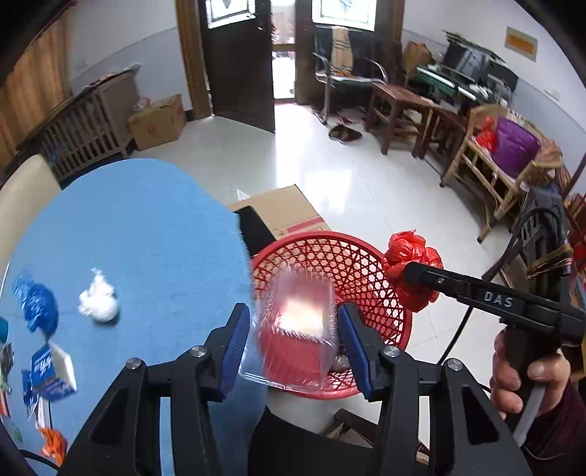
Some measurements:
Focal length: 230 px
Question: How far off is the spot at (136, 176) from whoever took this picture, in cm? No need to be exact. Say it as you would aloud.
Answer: Thirty-seven centimetres

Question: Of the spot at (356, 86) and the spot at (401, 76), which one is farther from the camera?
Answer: The spot at (401, 76)

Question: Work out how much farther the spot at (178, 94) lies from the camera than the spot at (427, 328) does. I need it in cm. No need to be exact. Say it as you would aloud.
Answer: Eighty-four centimetres

